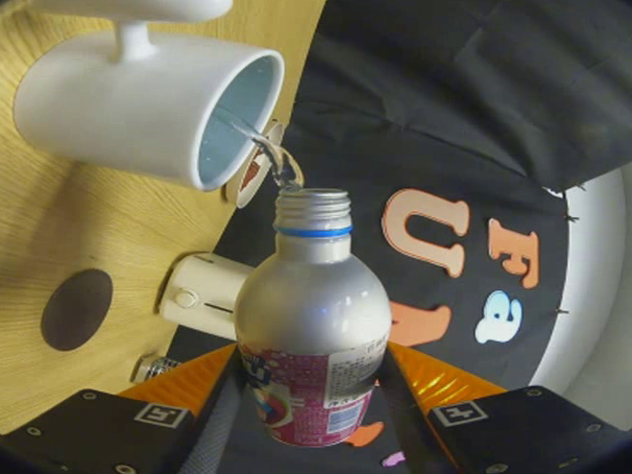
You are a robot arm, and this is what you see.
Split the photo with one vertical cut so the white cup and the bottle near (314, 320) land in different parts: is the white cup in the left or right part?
left

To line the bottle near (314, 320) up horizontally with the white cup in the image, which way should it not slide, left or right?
right

